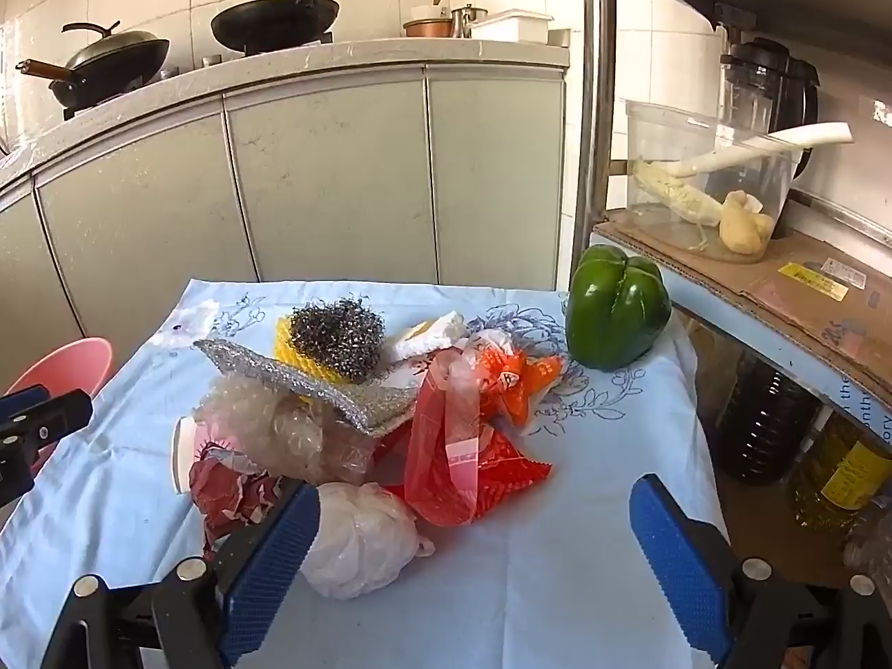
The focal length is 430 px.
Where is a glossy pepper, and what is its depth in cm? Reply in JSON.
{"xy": [620, 308], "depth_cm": 27.4}
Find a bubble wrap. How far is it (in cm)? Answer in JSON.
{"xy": [375, 411], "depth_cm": 18.6}
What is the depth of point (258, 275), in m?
0.739
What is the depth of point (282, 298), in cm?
39.9
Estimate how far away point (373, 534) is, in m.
0.166
